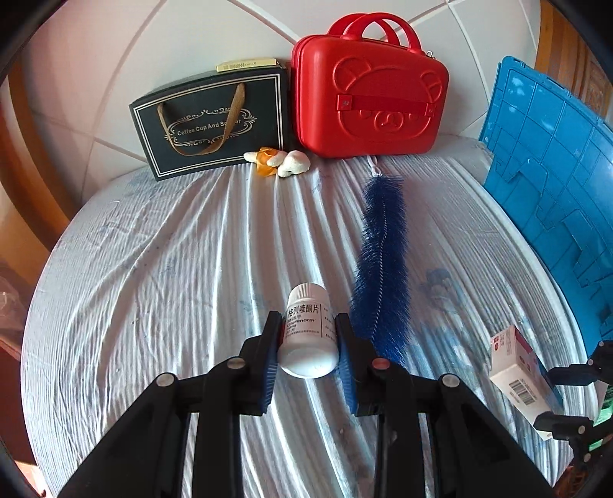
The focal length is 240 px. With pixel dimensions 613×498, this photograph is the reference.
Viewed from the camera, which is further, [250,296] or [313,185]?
[313,185]

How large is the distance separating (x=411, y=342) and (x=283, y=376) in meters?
0.136

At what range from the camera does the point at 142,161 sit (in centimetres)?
43.8

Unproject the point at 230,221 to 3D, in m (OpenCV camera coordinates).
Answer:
(-0.106, -0.054, 0.318)

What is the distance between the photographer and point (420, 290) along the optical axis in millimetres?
257

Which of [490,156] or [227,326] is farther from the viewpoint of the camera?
[490,156]

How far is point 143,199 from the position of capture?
0.363 m

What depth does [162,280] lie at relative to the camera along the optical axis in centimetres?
26.1

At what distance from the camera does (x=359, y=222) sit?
1.051 feet

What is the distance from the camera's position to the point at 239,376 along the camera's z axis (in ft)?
0.239

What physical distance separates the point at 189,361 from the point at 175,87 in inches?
15.70

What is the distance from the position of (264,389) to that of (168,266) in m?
0.265

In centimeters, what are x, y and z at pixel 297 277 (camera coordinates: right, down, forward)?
(-1.0, 2.0, 26.6)

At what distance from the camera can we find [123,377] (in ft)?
0.602

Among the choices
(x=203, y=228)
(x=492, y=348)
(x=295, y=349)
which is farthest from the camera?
(x=203, y=228)

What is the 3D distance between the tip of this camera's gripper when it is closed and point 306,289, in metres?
0.018

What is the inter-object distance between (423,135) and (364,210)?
0.236 m

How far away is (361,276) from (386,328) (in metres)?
0.066

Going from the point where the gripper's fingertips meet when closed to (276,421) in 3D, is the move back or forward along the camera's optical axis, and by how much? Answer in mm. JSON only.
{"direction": "forward", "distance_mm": 45}

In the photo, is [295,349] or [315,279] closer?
[295,349]

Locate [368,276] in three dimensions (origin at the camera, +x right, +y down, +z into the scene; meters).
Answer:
(0.071, 0.018, 0.259)

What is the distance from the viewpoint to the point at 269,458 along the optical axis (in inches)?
6.01

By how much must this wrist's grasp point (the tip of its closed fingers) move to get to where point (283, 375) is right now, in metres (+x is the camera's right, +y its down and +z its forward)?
(-0.020, 0.074, 0.071)

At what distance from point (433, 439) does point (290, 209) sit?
1.035ft

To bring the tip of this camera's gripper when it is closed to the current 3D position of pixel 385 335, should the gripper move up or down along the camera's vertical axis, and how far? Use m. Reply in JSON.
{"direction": "down", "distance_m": 0.042}

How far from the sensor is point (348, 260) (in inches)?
11.05

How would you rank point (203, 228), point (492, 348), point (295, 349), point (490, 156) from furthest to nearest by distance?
point (490, 156) > point (203, 228) > point (492, 348) > point (295, 349)
